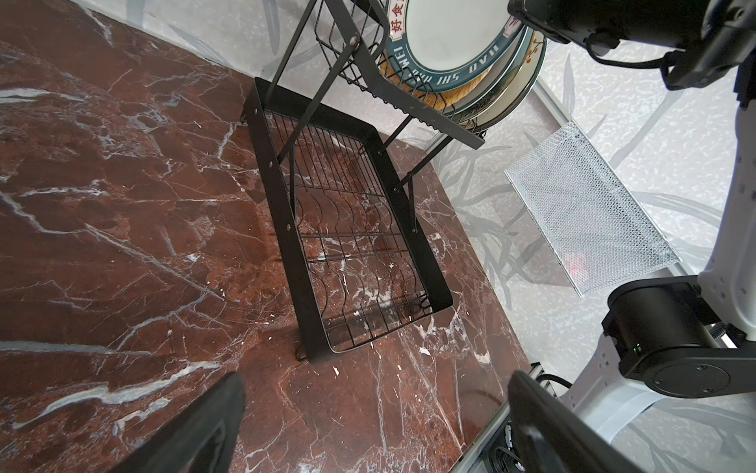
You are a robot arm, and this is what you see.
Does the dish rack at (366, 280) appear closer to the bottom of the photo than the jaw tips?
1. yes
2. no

2

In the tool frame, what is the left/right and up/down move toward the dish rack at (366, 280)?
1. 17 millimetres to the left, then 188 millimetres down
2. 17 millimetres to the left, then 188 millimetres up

1

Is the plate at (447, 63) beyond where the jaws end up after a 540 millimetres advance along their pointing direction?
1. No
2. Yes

1

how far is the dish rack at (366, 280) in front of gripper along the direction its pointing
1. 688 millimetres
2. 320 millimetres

2

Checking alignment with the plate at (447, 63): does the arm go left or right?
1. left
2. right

2

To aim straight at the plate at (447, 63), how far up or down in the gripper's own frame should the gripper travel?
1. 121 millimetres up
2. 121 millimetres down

1

